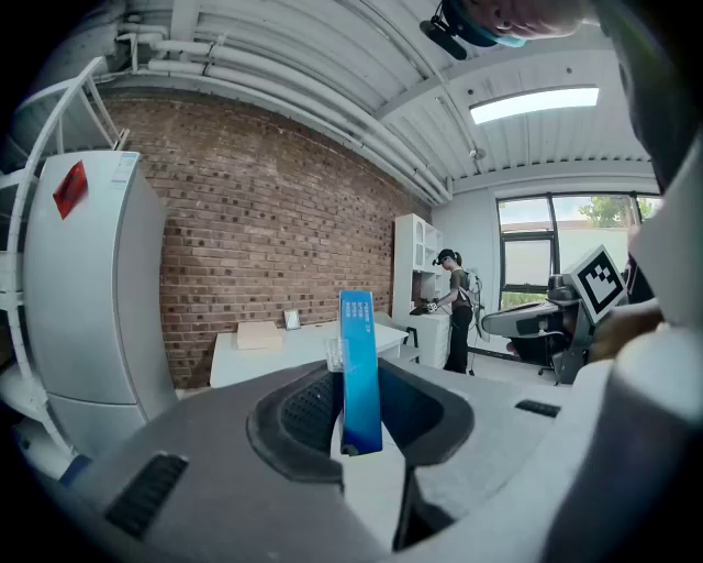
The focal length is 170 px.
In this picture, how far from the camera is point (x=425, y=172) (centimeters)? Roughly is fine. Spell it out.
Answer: one hundred seventy-eight centimetres
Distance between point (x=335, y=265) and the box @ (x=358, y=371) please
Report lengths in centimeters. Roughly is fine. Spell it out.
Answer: one hundred forty-two centimetres
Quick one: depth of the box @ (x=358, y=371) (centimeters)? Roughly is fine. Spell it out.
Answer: eight centimetres
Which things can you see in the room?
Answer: There is a refrigerator, a white table, a tall white cabinet, a picture frame, windows, ceiling pipes and people.
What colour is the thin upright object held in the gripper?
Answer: It is blue.
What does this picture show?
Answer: A wide fisheye view from a gripper holding a slim blue object in a room with a brick wall, a white table, a refrigerator and people wearing headgear.
